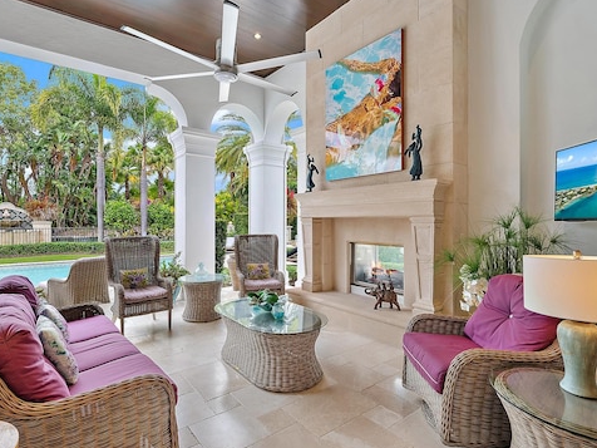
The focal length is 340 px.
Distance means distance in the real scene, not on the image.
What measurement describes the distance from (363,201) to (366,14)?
2277 millimetres

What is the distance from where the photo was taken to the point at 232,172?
476 inches

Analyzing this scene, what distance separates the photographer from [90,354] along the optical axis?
207cm

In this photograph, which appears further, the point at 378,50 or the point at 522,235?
the point at 378,50

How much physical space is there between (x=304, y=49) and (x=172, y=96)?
2143 millimetres

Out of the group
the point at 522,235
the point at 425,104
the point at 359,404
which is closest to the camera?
the point at 359,404

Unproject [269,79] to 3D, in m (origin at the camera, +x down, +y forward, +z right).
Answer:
(-2.64, 6.08, -0.55)

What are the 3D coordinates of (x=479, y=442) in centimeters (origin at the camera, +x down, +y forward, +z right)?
(117, 185, 96)

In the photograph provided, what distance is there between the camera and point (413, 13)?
142 inches

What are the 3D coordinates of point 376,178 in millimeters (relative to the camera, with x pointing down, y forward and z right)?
(-535, 3985, 911)

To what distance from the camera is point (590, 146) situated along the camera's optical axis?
2.53 meters

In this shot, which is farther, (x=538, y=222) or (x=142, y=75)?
(x=142, y=75)

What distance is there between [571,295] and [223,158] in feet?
32.1

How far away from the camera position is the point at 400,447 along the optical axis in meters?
1.92

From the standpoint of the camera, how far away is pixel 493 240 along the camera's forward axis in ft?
10.6

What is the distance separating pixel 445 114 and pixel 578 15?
1162mm

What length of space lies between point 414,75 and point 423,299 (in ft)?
7.65

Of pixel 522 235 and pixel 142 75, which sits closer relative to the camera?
pixel 522 235

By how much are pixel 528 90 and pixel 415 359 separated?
104 inches

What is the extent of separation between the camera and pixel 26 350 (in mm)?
1329

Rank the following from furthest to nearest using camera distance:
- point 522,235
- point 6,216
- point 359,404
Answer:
point 6,216 > point 522,235 > point 359,404

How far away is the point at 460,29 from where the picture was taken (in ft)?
11.1

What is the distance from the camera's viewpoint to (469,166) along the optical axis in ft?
11.3
